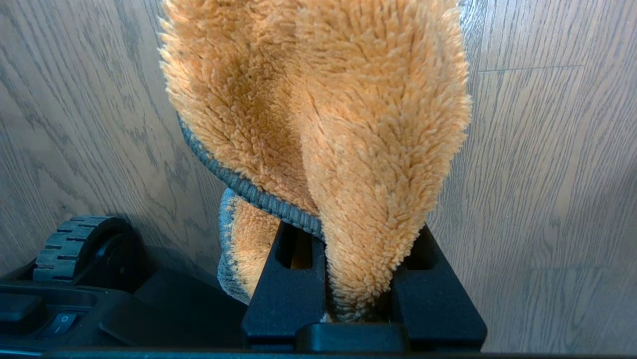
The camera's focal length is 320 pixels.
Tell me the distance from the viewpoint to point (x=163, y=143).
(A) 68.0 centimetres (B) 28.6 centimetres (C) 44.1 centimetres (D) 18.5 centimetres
(C)

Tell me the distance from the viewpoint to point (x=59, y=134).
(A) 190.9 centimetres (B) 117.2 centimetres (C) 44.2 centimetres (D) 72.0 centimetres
(C)

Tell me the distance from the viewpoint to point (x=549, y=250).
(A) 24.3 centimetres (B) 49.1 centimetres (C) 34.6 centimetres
(B)

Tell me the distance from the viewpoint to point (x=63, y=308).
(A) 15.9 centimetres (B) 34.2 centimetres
(B)

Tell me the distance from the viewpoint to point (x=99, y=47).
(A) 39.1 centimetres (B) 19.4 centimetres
(A)

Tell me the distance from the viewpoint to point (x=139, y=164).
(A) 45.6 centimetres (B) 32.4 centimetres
(A)

